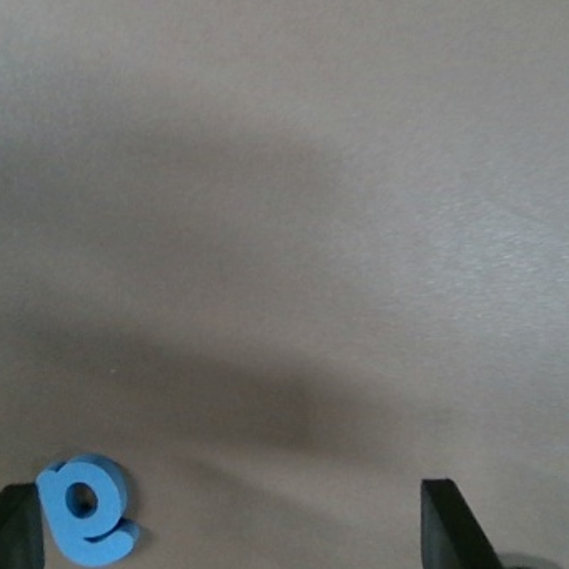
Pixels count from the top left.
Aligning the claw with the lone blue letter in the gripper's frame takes 4.7 centimeters left and 2.2 centimeters down.
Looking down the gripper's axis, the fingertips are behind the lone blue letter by 3.4 centimeters.
